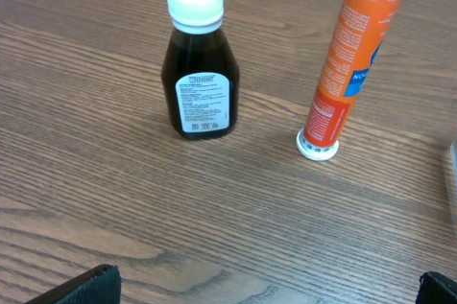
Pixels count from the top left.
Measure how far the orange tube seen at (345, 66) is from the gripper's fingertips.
~5.3 in
